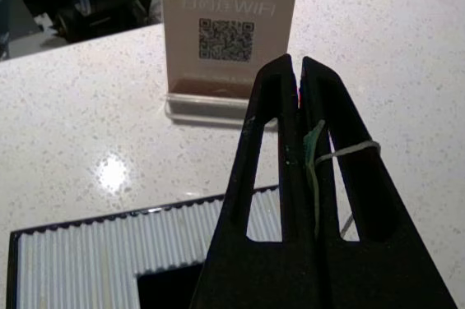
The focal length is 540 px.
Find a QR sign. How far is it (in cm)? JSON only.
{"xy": [226, 36], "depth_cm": 43.2}
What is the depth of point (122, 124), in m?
0.467
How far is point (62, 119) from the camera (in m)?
0.466
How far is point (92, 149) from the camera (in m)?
0.448
